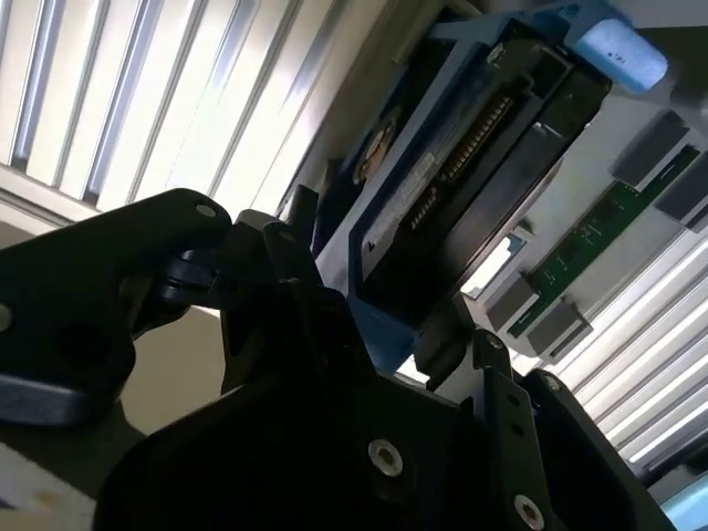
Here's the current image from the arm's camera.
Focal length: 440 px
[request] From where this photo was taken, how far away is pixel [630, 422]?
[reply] Approximately 348 millimeters.
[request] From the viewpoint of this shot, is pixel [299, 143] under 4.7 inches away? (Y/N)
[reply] N.
